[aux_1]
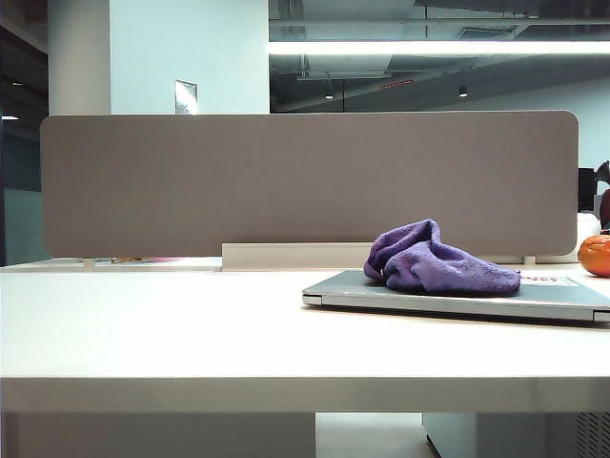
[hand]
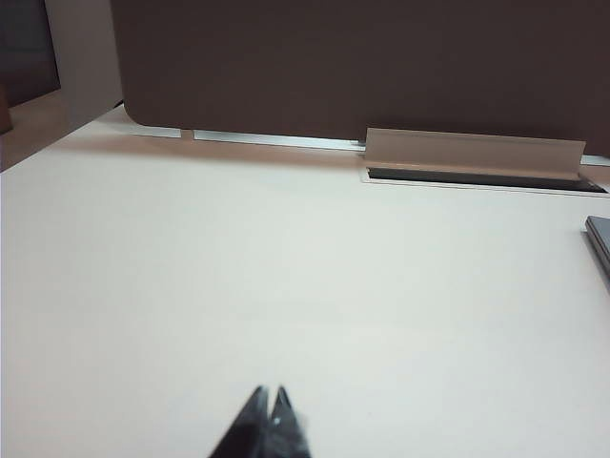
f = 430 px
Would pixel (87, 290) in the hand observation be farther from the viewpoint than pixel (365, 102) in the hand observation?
no
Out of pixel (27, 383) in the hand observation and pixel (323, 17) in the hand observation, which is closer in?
pixel (27, 383) in the hand observation
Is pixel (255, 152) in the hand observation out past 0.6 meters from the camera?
yes
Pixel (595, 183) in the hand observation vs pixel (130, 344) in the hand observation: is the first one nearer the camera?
no
